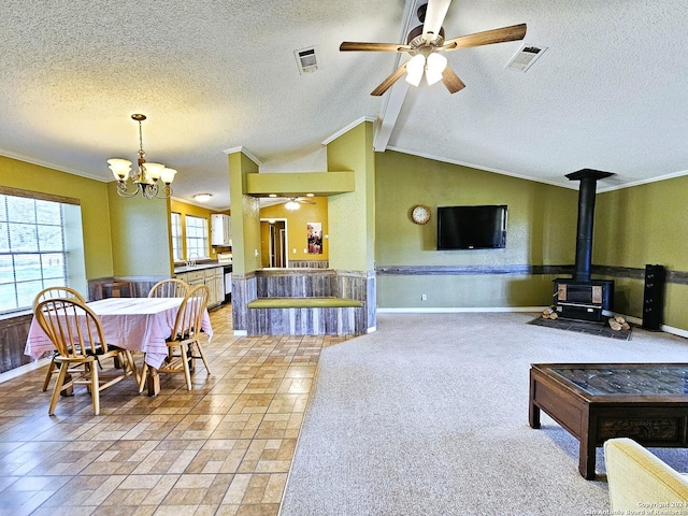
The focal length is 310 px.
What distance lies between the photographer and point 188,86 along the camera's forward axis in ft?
9.41

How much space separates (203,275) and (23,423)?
4001 millimetres

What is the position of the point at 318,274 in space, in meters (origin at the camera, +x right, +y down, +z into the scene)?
(-0.42, 0.28, 5.22)

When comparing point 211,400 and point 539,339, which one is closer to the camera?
point 211,400

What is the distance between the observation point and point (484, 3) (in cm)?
230

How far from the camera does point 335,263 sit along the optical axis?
17.2ft

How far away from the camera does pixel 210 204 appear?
767 centimetres

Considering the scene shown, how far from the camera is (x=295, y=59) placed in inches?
111

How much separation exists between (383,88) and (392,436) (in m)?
2.74

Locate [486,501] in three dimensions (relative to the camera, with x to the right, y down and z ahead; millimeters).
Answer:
(745, 1274, 1626)

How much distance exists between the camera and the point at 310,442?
2.14m

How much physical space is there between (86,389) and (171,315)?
43.1 inches

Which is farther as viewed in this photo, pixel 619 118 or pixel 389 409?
pixel 619 118

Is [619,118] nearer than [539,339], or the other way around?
[619,118]

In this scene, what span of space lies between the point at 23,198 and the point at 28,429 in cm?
280

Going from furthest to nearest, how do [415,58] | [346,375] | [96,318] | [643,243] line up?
[643,243], [346,375], [96,318], [415,58]

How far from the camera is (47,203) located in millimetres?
4059

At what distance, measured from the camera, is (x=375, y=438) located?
2172 millimetres

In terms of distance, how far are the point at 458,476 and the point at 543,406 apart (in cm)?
84

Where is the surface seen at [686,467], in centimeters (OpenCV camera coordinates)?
(205, 125, 186)

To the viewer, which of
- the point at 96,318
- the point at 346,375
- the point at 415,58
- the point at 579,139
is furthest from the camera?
the point at 579,139

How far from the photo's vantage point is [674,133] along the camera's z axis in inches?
135

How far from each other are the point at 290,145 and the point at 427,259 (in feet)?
10.8
